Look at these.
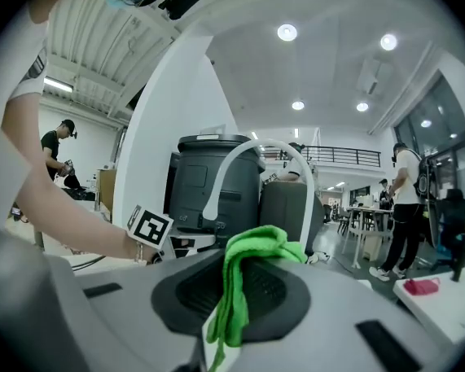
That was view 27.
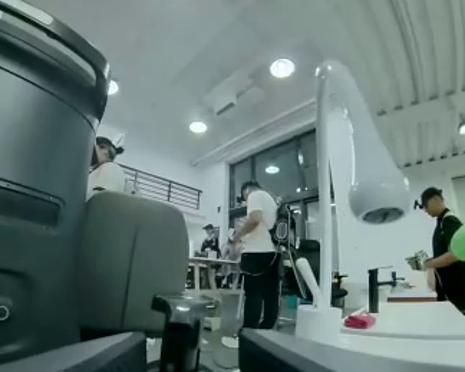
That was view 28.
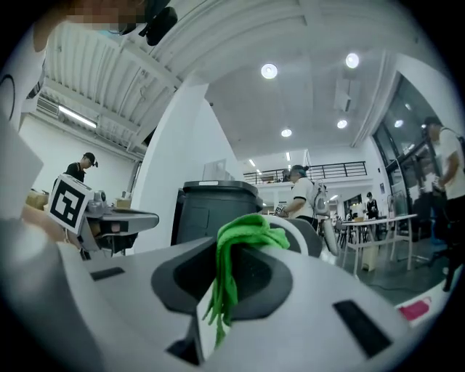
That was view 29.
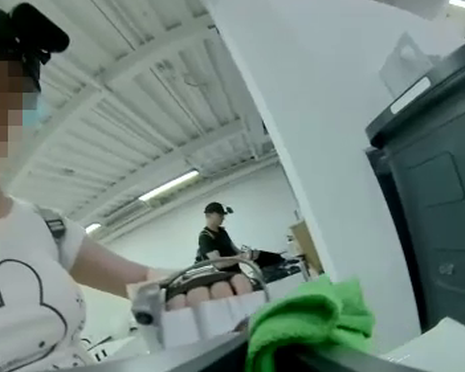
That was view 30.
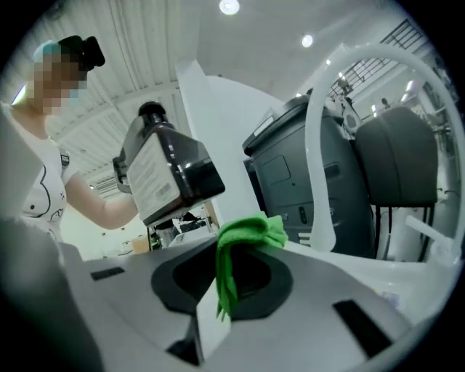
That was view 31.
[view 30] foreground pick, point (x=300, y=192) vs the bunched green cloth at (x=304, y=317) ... the bunched green cloth at (x=304, y=317)
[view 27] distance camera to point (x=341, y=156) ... 4.1 m
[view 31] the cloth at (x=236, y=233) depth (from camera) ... 0.1 m
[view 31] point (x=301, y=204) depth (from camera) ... 0.4 m
